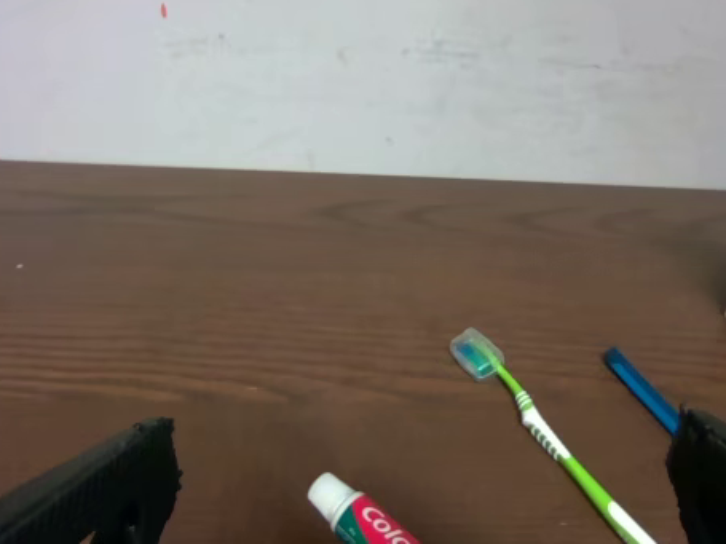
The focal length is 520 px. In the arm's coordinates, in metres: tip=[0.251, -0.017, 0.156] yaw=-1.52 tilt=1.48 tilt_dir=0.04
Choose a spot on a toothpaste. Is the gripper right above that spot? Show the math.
Toothpaste: pixel (363, 519)
Going straight down, the gripper lands: below the picture
Error right in the picture ≈ -0.008 m
Error up in the picture ≈ 0.074 m
Picture right, in the arm's axes = (cos(yaw), sin(yaw)) = (cos(-1.52), sin(-1.52)) = (0.051, -0.999)
Picture up, in the arm's axes = (-sin(yaw), cos(yaw)) = (0.999, 0.051)
Move = error right × picture right + error up × picture up = -0.008 × (0.051, -0.999) + 0.074 × (0.999, 0.051) = (0.074, 0.012) m
Target = tip + move = (0.251, -0.017) + (0.074, 0.012) = (0.325, -0.005) m
Distance to move = √(0.074² + 0.012²) = 0.075 m
Lined up (within 0.02 m)? 0.075 ≥ 0.02, so no
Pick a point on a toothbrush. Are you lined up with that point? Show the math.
Toothbrush: pixel (540, 433)
Going straight down, the gripper lands: below the picture
Error right in the picture ≈ 0.090 m
Error up in the picture ≈ 0.141 m
Picture right, in the arm's axes = (cos(yaw), sin(yaw)) = (cos(-1.52), sin(-1.52)) = (0.051, -0.999)
Picture up, in the arm's axes = (-sin(yaw), cos(yaw)) = (0.999, 0.051)
Move = error right × picture right + error up × picture up = 0.090 × (0.051, -0.999) + 0.141 × (0.999, 0.051) = (0.145, -0.083) m
Target = tip + move = (0.251, -0.017) + (0.145, -0.083) = (0.396, -0.100) m
Distance to move = √(0.145² + (-0.083)²) = 0.167 m
Lined up (within 0.02 m)? 0.167 ≥ 0.02, so no
